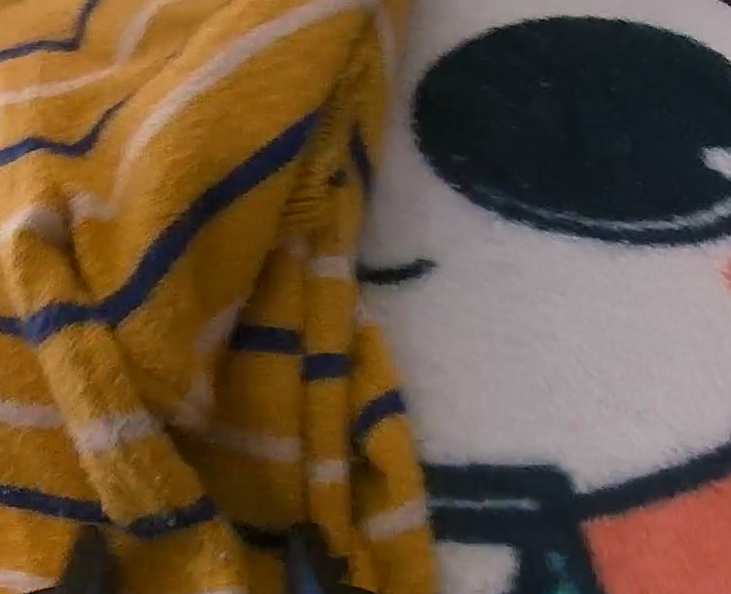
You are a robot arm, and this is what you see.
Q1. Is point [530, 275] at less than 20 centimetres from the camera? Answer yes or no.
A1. Yes

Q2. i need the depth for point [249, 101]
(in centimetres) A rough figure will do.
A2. Point [249, 101] sits about 11 centimetres away.

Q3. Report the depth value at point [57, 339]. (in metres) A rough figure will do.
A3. Around 0.10 metres.

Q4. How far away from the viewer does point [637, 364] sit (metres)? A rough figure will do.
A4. It's 0.13 metres away.

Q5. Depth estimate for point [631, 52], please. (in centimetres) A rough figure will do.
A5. 17 centimetres or so.

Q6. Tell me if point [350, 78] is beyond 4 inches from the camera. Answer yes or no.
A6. Yes

